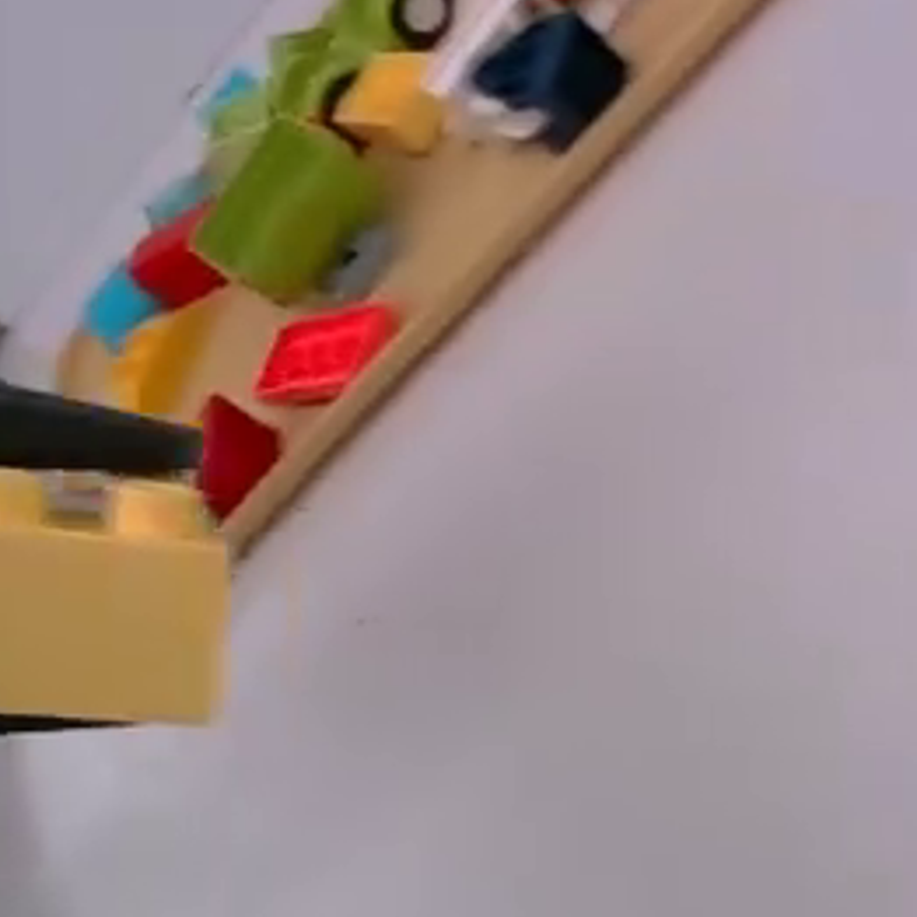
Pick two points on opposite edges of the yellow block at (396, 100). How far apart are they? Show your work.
Actual size ≈ 3.7 cm
Edge pixels: (381, 140), (413, 55)
Size in pixels = sqrt((413 - 381)^2 + (140 - 55)^2) = 91 px
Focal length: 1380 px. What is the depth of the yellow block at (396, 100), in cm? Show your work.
Distance = focal length * actual size / size in pixels = 1380 * 3.7 / 91 = 56.1 cm
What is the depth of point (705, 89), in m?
0.421
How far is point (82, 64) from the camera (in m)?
0.798
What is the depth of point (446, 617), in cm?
40.4
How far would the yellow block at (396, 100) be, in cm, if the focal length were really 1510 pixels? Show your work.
Distance = focal length * actual size / size in pixels = 1510 * 3.7 / 91 = 61.4 cm
